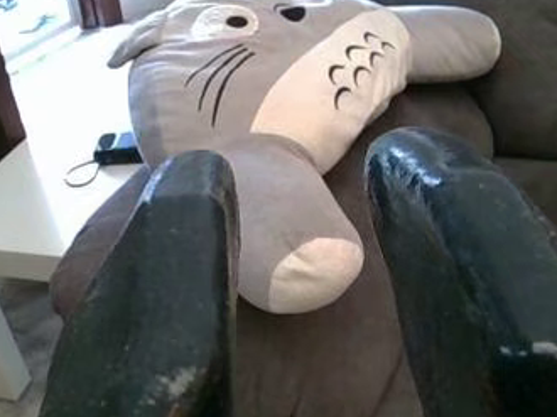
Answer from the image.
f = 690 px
Query: Judging from the image, how far is point x=233, y=49 from point x=142, y=98? Measure in centimeters.
Result: 9
Query: Which sits in front relative to the camera, point x=233, y=49 or point x=201, y=232?
Result: point x=201, y=232
Query: Camera-to-point x=142, y=98 range? Measure in centimeters.
Result: 55
Query: which is deeper point x=254, y=379 or point x=36, y=238
Result: point x=36, y=238
